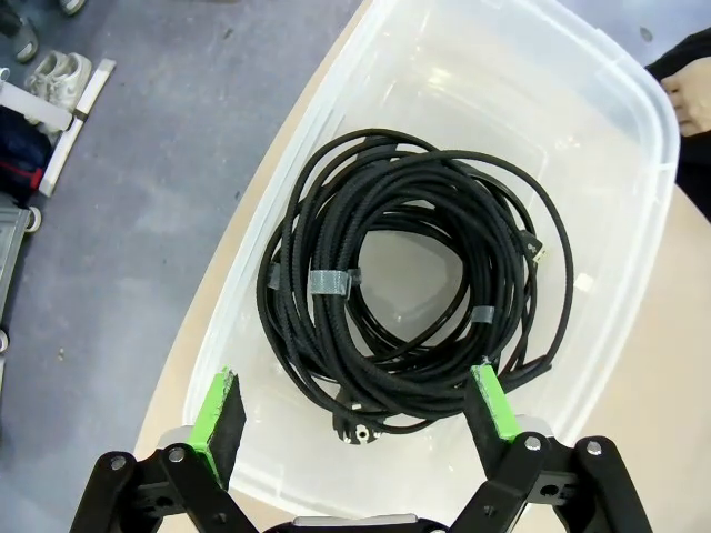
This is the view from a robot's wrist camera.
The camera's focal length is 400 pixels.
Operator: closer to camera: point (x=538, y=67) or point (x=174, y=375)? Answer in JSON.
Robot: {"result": "point (x=538, y=67)"}
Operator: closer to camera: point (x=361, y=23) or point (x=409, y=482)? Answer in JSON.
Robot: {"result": "point (x=361, y=23)"}
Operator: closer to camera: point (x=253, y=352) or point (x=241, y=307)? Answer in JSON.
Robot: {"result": "point (x=241, y=307)"}
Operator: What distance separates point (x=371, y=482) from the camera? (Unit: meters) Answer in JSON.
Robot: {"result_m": 0.319}
